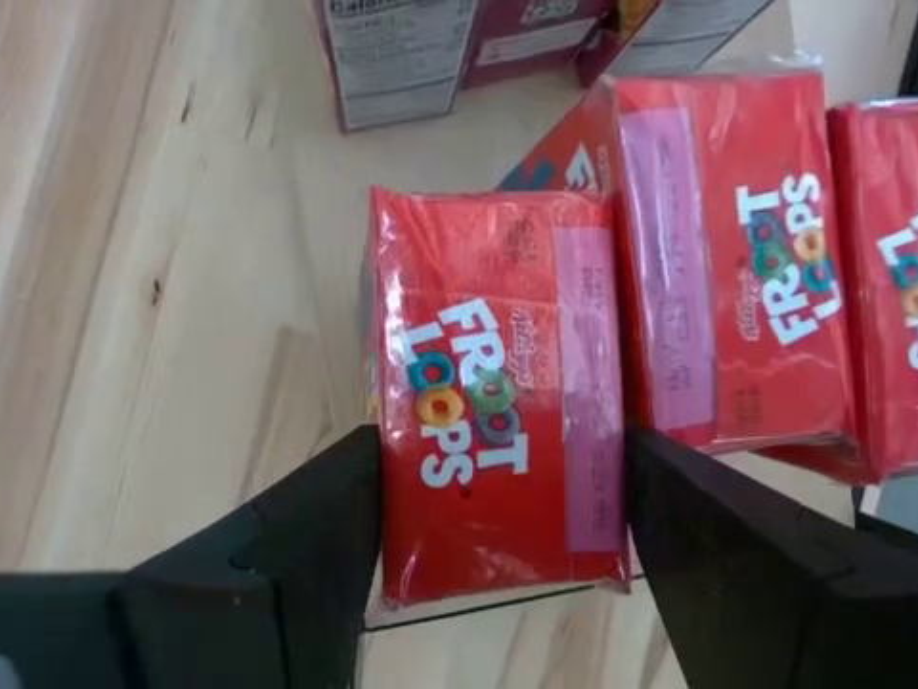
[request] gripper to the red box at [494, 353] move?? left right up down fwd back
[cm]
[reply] 0.3 centimetres left, 2.1 centimetres up and 0.5 centimetres back.
